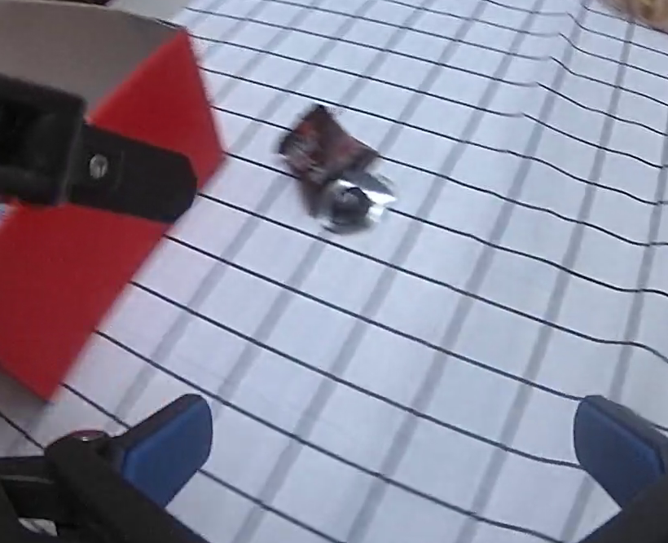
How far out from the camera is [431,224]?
1.188 feet

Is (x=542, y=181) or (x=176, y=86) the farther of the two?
(x=542, y=181)

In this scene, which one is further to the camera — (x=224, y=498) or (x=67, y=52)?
(x=67, y=52)

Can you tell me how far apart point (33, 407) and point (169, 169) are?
0.236m

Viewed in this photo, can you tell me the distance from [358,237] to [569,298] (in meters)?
0.128

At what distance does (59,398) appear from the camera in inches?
12.50

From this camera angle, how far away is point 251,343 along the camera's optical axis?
1.076ft

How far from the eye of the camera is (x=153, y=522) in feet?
0.223

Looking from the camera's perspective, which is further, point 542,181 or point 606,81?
point 606,81

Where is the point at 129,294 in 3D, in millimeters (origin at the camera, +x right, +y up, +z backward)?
(-124, -14, -353)

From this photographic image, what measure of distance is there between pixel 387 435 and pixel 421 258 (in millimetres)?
109

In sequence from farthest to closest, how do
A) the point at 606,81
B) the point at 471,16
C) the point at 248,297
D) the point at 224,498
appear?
the point at 471,16 → the point at 606,81 → the point at 248,297 → the point at 224,498

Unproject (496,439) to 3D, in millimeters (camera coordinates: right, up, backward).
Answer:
(78, -83, -282)

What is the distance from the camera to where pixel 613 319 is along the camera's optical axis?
1.022 ft

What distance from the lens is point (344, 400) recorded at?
0.303 metres

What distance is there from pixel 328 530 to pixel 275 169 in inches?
9.24

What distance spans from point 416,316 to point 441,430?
0.066 m

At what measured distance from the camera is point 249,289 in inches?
13.69

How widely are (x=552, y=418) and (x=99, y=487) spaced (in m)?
0.256

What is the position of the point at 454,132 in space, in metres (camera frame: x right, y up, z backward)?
(0.082, 0.096, -0.406)

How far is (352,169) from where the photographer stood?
0.378m

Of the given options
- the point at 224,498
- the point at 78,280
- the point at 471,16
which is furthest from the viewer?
the point at 471,16

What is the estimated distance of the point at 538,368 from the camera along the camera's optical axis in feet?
0.989
